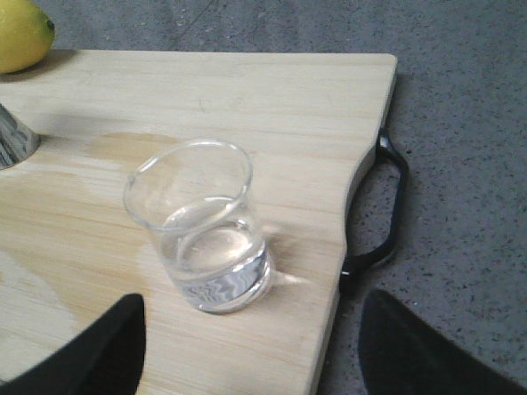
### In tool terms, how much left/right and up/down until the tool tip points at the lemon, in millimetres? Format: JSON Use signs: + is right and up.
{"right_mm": -195, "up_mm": 75}

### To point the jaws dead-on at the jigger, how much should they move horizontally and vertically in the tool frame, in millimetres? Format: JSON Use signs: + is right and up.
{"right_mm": -164, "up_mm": 8}

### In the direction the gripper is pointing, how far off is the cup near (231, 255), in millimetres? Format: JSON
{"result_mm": 63}

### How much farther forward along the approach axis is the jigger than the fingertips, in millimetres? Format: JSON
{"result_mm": 188}

